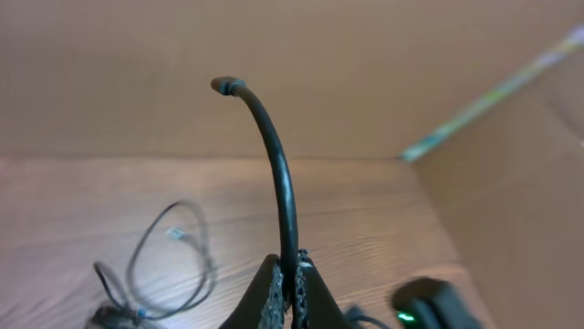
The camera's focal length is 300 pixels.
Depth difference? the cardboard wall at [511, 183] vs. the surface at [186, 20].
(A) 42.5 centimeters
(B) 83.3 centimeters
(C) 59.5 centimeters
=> A
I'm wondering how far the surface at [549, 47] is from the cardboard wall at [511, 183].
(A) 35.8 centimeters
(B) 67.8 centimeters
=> A
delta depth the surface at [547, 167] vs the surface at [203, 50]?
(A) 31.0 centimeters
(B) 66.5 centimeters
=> A
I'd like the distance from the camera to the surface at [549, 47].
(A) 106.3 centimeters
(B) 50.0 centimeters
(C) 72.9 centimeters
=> C
